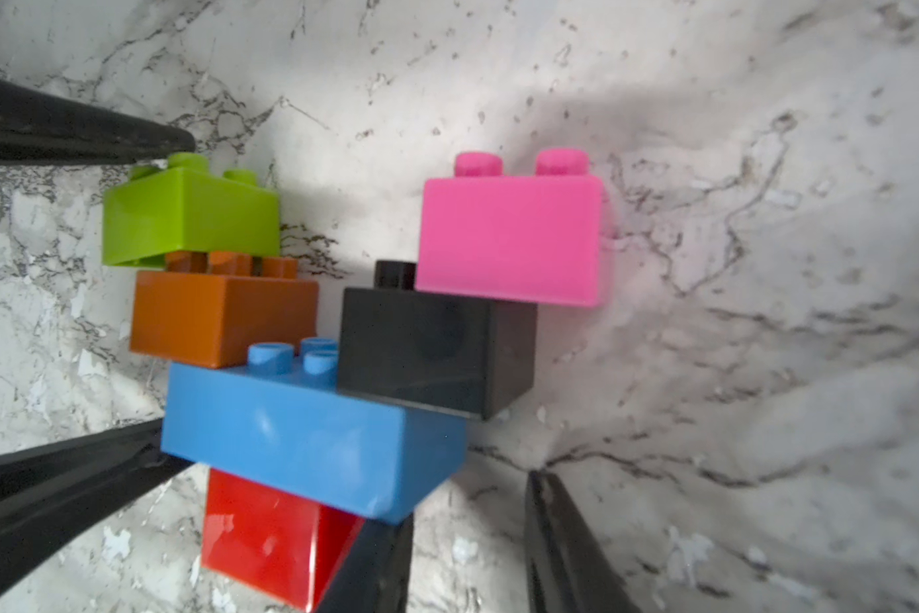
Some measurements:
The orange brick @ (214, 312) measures 26 millimeters across.
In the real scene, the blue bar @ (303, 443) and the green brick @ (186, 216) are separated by 59 millimeters, point to point.
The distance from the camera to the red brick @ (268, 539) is 95 millimeters.
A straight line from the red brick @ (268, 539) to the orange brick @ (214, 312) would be 47 millimeters long.
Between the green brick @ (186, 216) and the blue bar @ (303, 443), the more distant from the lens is the green brick.
